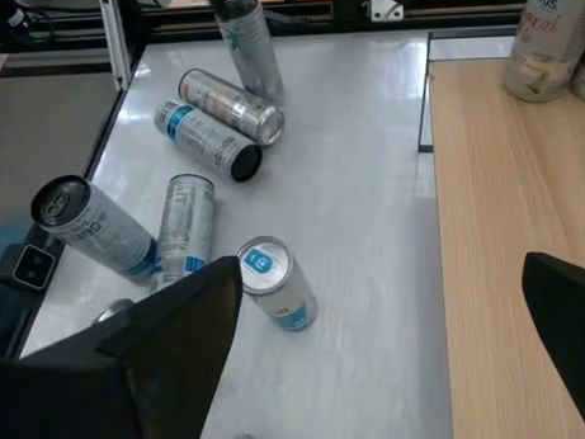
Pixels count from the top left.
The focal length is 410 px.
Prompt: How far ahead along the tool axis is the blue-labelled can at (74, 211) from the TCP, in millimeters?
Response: About 241 mm, forward only.

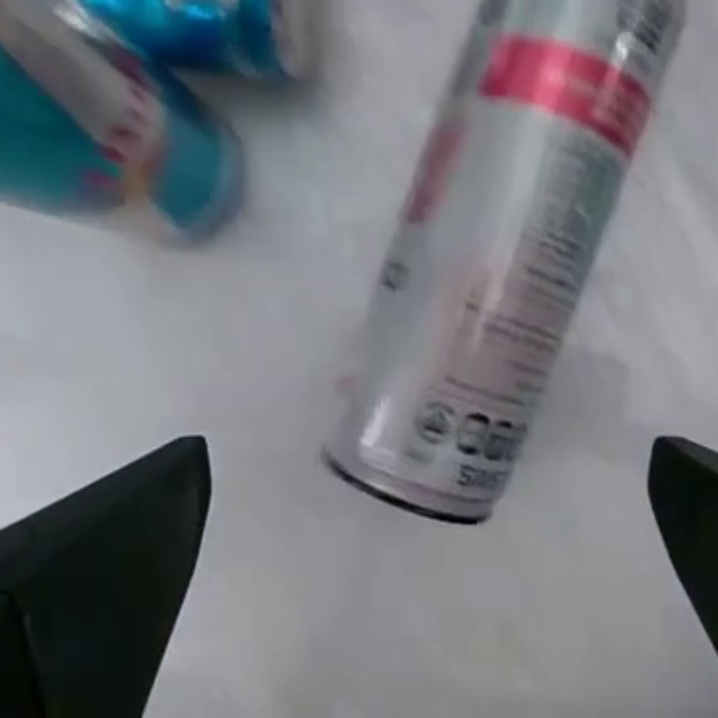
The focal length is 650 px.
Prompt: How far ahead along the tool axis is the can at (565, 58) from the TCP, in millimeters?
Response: About 78 mm, forward only.

